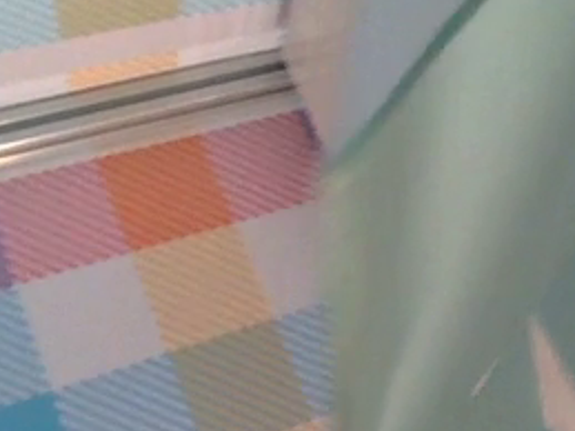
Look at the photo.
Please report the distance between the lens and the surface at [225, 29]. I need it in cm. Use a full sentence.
The surface at [225, 29] appears at a camera distance of 71.8 centimetres.
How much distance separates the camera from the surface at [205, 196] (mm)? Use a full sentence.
The surface at [205, 196] appears at a camera distance of 733 millimetres.
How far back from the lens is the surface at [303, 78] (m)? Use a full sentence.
The estimated depth of the surface at [303, 78] from the camera is 0.696 metres.
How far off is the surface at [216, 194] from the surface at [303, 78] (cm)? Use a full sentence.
In the real scene, the surface at [303, 78] and the surface at [216, 194] are separated by 11.9 centimetres, point to point.
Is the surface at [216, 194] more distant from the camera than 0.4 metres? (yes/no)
yes
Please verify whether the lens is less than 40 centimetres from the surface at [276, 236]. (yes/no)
no
